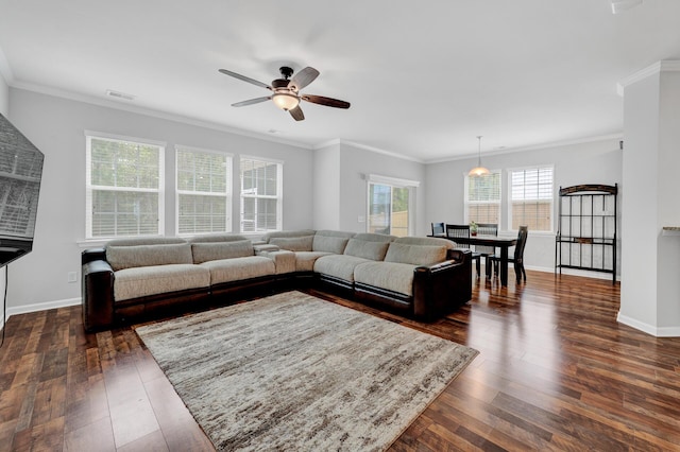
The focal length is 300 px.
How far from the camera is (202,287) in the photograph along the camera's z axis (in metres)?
3.73

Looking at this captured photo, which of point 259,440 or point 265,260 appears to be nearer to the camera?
point 259,440

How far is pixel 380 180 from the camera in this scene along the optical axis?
272 inches

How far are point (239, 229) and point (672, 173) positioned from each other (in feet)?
18.8

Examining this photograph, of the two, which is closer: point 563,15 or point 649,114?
point 563,15

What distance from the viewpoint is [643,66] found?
2.98 metres

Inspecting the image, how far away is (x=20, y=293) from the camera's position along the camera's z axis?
351cm

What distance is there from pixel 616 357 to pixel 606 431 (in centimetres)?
121

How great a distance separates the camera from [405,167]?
24.9ft

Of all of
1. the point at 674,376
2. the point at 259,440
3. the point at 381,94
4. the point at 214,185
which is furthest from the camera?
the point at 214,185

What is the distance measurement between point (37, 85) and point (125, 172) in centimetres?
127

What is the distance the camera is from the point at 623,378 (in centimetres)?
218

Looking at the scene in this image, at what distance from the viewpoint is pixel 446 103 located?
13.2 feet

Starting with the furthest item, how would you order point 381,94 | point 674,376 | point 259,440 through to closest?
point 381,94
point 674,376
point 259,440

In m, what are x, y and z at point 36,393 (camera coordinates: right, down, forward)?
(-2.02, 1.11, 1.98)

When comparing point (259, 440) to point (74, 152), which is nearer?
point (259, 440)

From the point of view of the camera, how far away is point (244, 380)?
2150mm

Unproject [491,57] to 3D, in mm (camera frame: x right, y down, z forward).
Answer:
(1451, -1614, 2846)

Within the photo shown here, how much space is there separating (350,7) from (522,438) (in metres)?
2.94

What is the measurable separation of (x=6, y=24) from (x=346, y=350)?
3.88 meters

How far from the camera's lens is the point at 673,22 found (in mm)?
2314

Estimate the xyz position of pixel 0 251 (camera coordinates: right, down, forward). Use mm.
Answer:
(-2120, 163, 1854)

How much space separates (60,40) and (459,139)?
19.1ft
